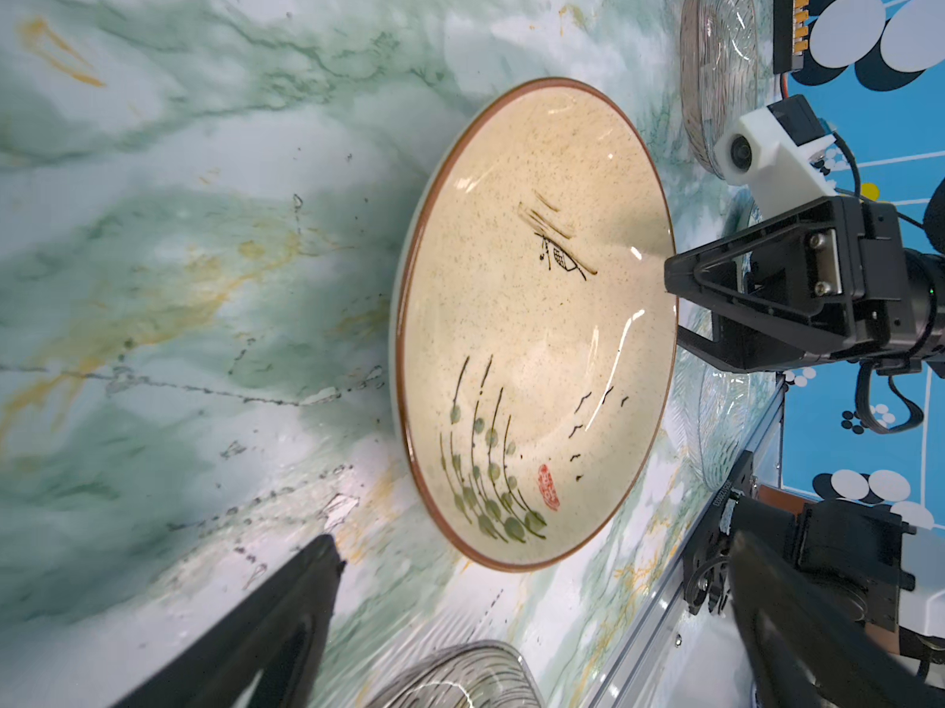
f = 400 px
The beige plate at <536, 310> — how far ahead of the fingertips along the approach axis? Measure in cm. 10.0 cm.
